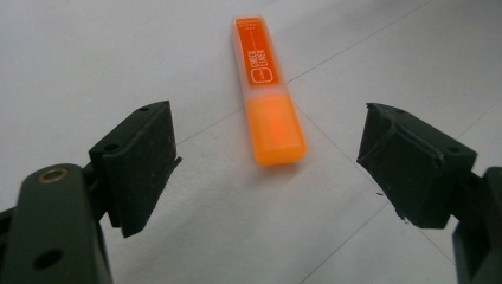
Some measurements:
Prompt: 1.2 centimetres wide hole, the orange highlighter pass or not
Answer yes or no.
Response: no

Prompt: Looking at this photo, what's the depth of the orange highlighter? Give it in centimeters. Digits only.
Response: 12.6

